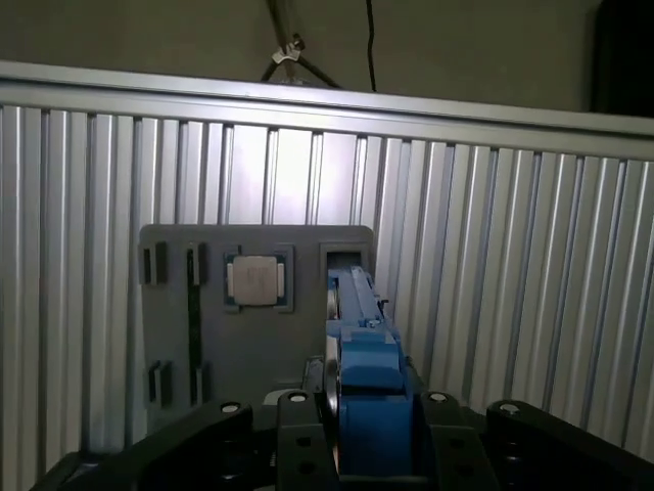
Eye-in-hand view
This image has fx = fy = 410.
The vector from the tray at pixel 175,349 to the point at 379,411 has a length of 28.7 centimeters.
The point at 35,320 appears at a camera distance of 36.3 centimeters.
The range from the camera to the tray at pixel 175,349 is 35.9 centimeters.
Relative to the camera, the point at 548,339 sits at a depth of 37.0 centimeters.
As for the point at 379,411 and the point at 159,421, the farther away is the point at 159,421.
